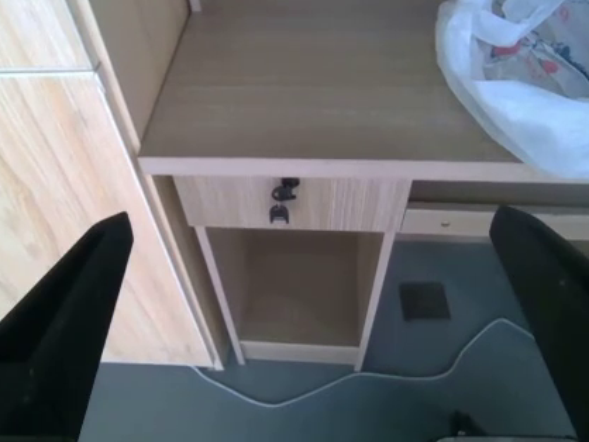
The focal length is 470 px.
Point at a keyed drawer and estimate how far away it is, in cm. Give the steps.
Location: (227, 201)
Opposite edges: (182, 202), (403, 205)
Apparent span = sqrt((403 - 182)^2 + (205 - 202)^2) = 221 px
Real span: about 28.6 cm
Depth = focal length * real span / apparent span = 470 * 28.6 / 221 = 60.8 cm
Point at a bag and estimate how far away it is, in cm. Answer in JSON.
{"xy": [565, 54], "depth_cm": 60.9}
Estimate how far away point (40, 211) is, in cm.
62.8
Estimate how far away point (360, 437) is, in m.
1.02
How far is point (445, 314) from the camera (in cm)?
115.4
